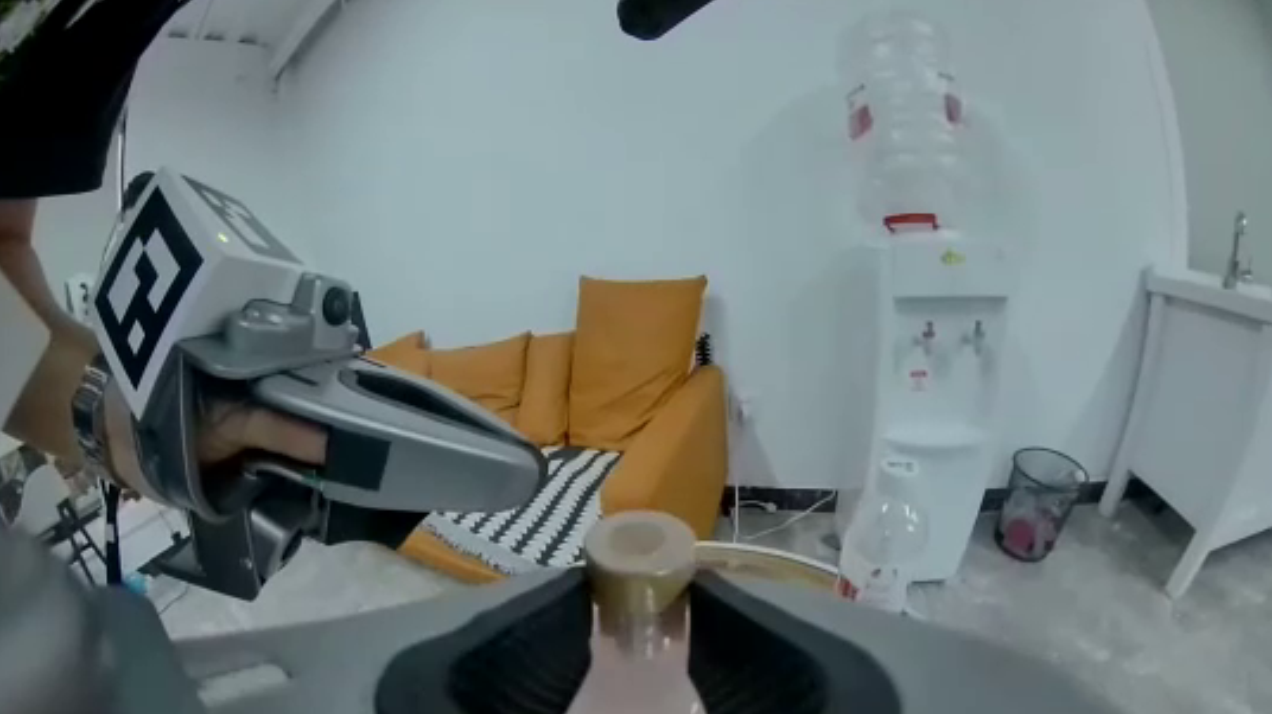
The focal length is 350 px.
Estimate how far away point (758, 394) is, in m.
1.060
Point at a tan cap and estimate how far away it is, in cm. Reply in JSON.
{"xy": [641, 556], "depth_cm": 9.8}
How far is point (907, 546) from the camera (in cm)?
21.1
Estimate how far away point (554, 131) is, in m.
1.000
